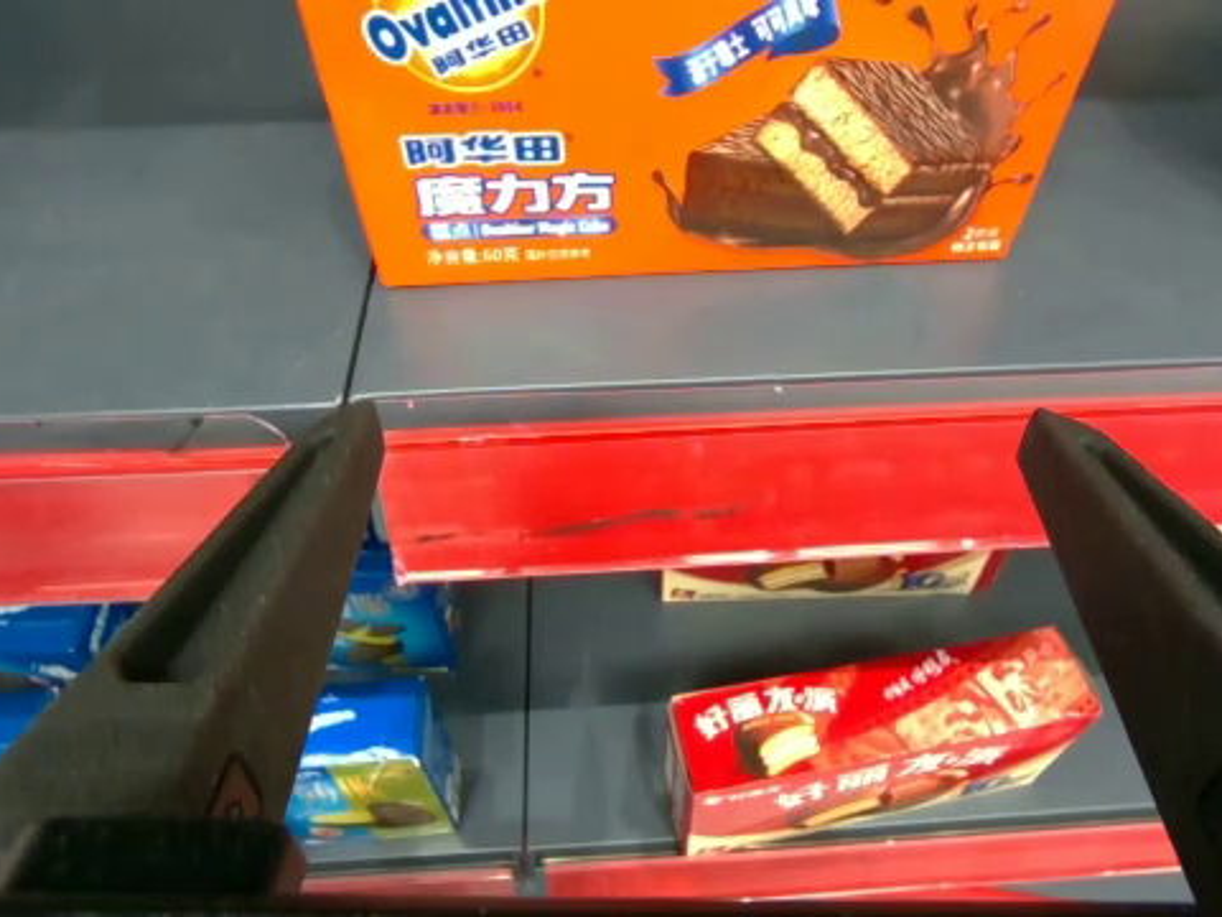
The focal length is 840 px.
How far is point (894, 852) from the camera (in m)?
0.500
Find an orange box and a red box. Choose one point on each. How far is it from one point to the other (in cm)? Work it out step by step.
Orange box: at (591, 138), depth ≈ 19.6 cm
Red box: at (818, 750), depth ≈ 43.6 cm
Gap across the image ≈ 25.1 cm
Depth gap = 43.6 − 19.6 = 24.0 cm
Total distance = √(gap across the image² + depth gap²) = √(25.1² + 24.0²) = 34.7 cm
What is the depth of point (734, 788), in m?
0.427
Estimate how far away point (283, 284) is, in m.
0.226
